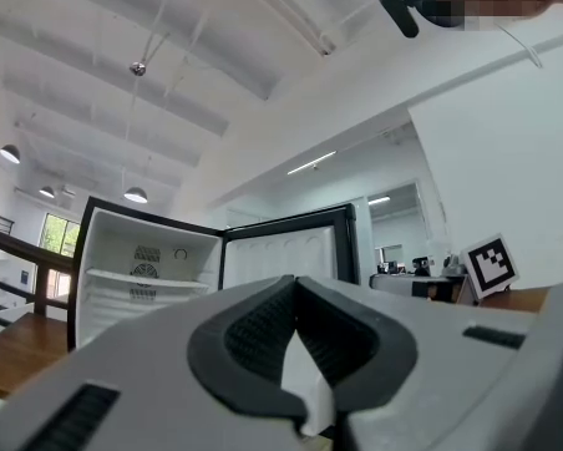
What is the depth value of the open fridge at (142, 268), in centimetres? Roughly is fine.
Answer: 61 centimetres
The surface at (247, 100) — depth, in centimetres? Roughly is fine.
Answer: 275 centimetres
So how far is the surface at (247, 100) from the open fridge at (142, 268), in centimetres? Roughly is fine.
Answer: 314 centimetres
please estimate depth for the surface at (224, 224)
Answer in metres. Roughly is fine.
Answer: 3.96 metres
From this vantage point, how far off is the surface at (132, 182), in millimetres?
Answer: 5097 millimetres
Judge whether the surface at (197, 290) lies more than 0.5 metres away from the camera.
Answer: Yes
